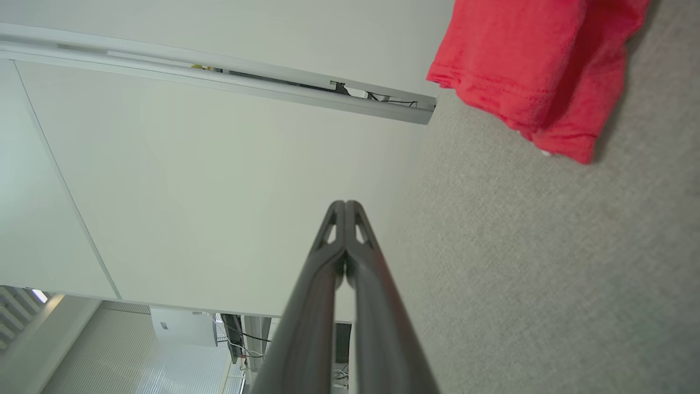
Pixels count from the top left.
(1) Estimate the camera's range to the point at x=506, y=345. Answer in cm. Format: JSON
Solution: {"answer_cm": 16.7}
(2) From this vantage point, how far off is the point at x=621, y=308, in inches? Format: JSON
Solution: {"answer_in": 4.3}
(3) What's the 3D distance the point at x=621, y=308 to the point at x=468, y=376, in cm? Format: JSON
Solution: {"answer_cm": 12.9}
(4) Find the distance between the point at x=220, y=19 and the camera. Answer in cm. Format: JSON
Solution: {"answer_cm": 53.4}
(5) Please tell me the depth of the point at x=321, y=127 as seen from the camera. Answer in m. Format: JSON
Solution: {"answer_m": 0.687}
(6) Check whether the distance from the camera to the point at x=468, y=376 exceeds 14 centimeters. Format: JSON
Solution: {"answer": true}
